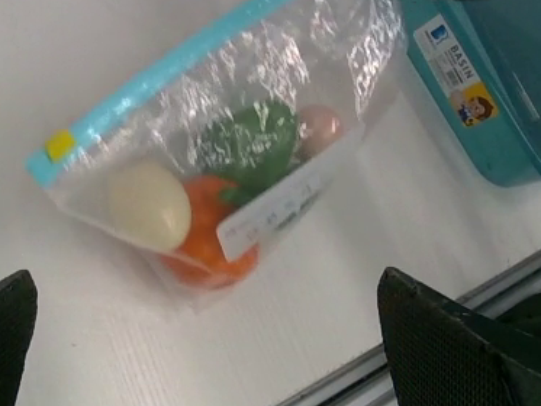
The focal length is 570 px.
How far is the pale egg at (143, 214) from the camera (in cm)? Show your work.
Actual size ~ 5.0 cm
Edges: (132, 244), (162, 167)
Size in pixels = sqrt((162 - 132)**2 + (244 - 167)**2) = 83 px
Depth = focal length * actual size / size in pixels = 570 * 5.0 / 83 = 34.3 cm
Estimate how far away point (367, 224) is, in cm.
55.2
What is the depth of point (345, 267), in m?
0.521
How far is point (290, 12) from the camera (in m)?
0.342
